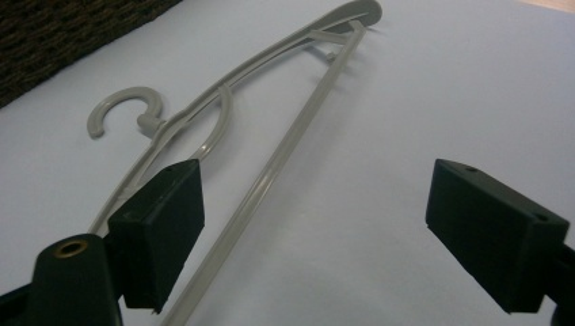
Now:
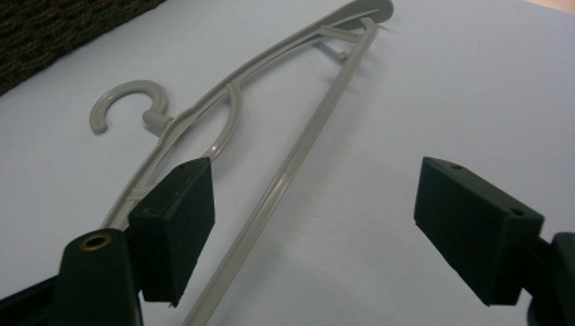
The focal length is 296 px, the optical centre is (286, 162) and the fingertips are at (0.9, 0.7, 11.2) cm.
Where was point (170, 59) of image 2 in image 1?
[166, 66]
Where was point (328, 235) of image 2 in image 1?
[316, 231]
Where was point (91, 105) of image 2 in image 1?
[89, 111]
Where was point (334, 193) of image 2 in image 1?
[322, 189]
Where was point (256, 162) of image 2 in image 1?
[245, 161]
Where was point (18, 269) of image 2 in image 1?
[13, 268]
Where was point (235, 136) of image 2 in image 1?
[225, 137]
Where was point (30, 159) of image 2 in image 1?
[30, 163]
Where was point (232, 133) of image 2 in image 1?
[222, 134]
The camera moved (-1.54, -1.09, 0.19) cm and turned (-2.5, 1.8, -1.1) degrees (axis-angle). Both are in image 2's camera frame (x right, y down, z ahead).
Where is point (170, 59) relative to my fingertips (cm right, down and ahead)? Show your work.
In image 1: (166, 66)
Lens distortion: small
Without the rotation = (166, 66) rotated by (2.5, -1.8, 1.1) degrees = (155, 48)
Disparity in x = 155 - 170 = -15 px
Pixels from centre = 155 - 286 = -131 px
Depth = (focal length * move right - pixels from centre * move ahead) / disparity = (296 * (-1.54) - (-131) * 0.19) / (-15) = (-455.84 - (-24.89)) / (-15) = -430.95 / (-15) = 28.7 cm
Right of the camera: about -11.4 cm
Down from the camera: about -10.1 cm
From the fingertips = (right, down, depth) - fingertips = (-11.4, -10.1, 28.7) - (0.9, 0.7, 11.2) = (-12.3, -10.8, 17.5) cm
Is that point where the fingertips would close? no
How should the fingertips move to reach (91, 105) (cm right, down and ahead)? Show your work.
In image 1: (89, 111)
Lens distortion: small
Without the rotation = (89, 111) rotated by (2.5, -1.8, 1.1) degrees = (75, 92)
Disparity in x = 75 - 91 = -16 px
Pixels from centre = 75 - 286 = -211 px
Depth = (focal length * move right - pixels from centre * move ahead) / disparity = (296 * (-1.54) - (-211) * 0.19) / (-16) = (-455.84 - (-40.09)) / (-16) = -415.75 / (-16) = 26.0 cm
Right of the camera: about -17.4 cm
Down from the camera: about -5.1 cm
From the fingertips = (right, down, depth) - fingertips = (-17.4, -5.1, 26.0) - (0.9, 0.7, 11.2) = (-18.3, -5.8, 14.8) cm
Is that point where the fingertips would close? no
